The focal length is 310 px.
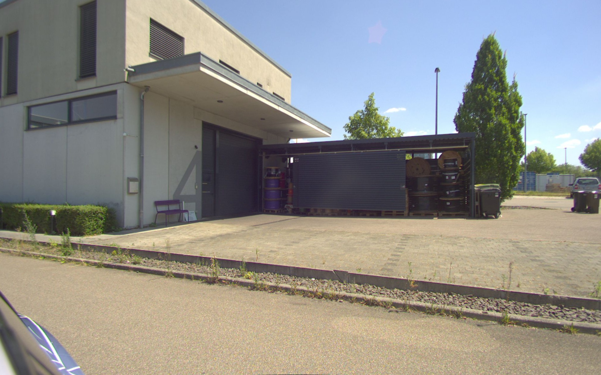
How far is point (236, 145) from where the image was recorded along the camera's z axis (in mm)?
16409

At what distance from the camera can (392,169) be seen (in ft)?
47.1

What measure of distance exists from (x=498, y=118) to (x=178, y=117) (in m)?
15.7

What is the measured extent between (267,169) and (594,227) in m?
13.6

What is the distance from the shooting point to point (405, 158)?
1418cm

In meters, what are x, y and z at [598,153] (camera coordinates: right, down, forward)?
(63.48, -6.68, 65.51)

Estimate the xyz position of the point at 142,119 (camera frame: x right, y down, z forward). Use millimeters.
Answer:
(-5192, -2202, 10552)

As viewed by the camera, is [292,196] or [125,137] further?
[292,196]

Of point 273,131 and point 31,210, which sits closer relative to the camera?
point 31,210

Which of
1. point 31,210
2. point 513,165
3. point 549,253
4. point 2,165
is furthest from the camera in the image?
point 513,165

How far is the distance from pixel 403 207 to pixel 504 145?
6.82 metres

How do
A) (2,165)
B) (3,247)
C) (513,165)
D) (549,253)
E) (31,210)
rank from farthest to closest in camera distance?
(513,165), (2,165), (31,210), (3,247), (549,253)

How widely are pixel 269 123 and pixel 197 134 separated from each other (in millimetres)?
4066

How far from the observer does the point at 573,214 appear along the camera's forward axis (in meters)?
13.1

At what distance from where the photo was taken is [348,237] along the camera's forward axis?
8.43 m

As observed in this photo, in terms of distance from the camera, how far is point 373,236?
8716 mm

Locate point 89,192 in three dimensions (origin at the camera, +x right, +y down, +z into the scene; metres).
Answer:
(-7.13, 0.20, 10.77)

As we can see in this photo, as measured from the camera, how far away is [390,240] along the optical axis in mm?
8110

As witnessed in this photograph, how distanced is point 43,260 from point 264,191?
39.2 ft

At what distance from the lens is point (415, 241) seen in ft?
25.5

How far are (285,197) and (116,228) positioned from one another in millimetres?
10131

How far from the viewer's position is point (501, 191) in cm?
1239

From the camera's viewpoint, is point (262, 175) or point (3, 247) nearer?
point (3, 247)
